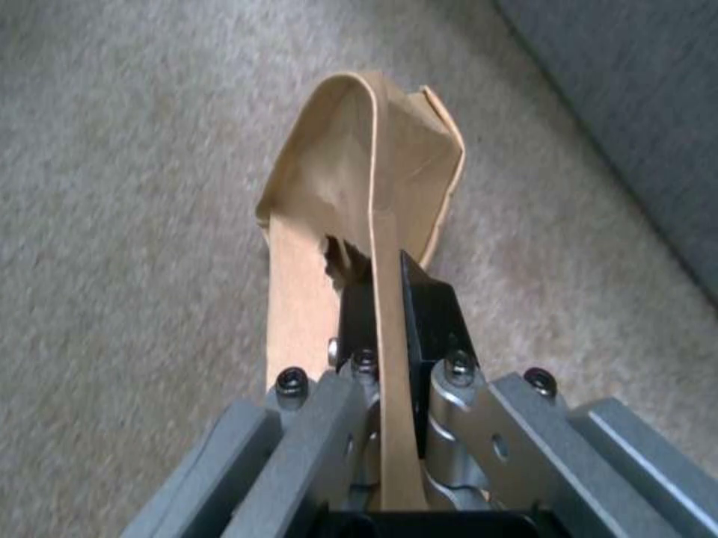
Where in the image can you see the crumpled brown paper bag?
(359, 187)

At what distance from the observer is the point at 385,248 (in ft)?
0.391
